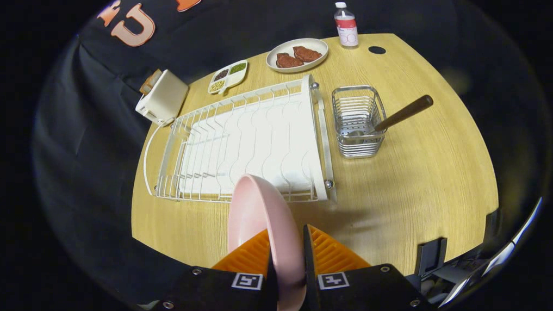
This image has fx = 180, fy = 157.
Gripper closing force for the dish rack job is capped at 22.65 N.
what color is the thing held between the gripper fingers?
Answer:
pink
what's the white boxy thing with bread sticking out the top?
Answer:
a toaster
What's the depth to the white toaster located at (161,98)? Reply in plain English.
Answer:
About 50.7 cm.
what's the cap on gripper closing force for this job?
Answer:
22.65 N
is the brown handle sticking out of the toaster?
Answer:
No, the brown handle is sticking out of the small wire basket.
Tell me: point (339,166) or point (305,59), which is nearer the camera? Reply in plain English.
Answer:
Point (339,166) is closer.
Distance, the small bottle located at (347,26) to the white toaster located at (161,98)? Reply in plain English.
Answer:
Close to 64.0 cm.
